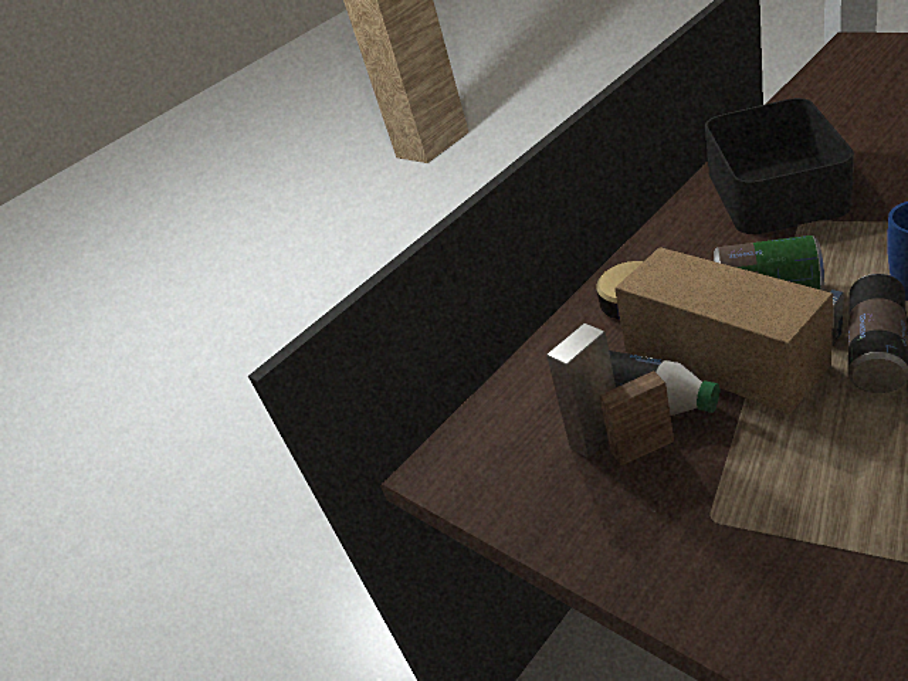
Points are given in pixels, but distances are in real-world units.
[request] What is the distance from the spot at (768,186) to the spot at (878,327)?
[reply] about 281 mm
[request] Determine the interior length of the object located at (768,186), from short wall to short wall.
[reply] about 196 mm
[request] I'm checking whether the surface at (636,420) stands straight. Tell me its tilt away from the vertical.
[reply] about 0°
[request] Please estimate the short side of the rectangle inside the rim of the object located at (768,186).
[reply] about 139 mm
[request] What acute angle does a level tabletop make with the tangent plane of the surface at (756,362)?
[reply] about 90°
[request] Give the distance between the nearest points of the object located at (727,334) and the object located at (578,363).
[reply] about 95 mm
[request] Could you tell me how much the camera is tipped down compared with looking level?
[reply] about 37°
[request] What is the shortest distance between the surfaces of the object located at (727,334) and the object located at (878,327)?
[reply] about 15 mm
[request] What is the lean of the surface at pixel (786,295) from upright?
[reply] about 90°
